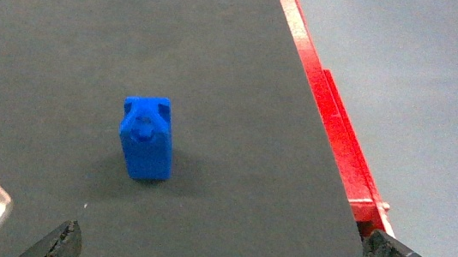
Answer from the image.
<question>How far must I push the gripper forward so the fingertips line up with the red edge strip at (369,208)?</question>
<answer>Around 20.9 centimeters.</answer>
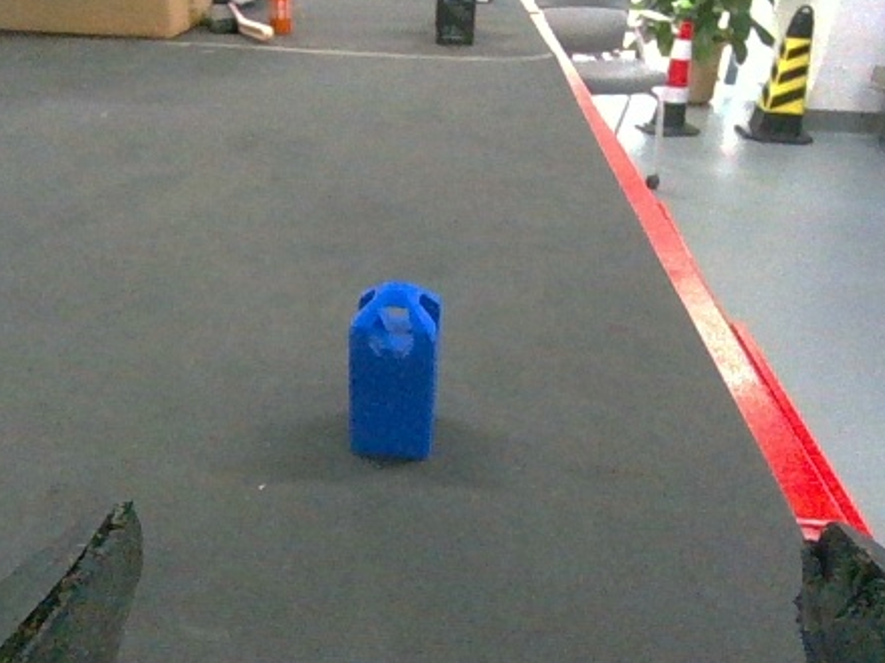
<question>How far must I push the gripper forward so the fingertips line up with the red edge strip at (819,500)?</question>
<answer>Around 26.4 centimeters.</answer>
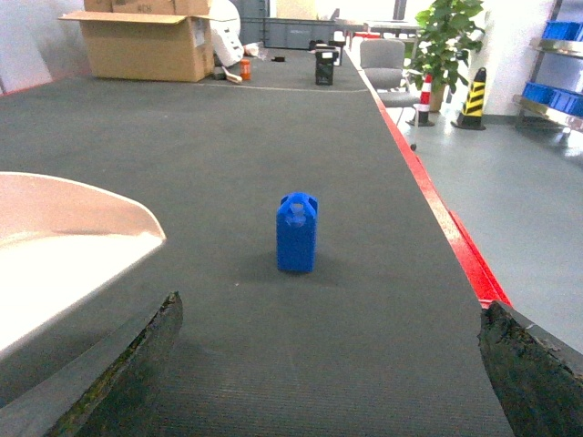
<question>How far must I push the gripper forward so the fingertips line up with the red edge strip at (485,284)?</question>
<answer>Around 27.6 centimeters.</answer>
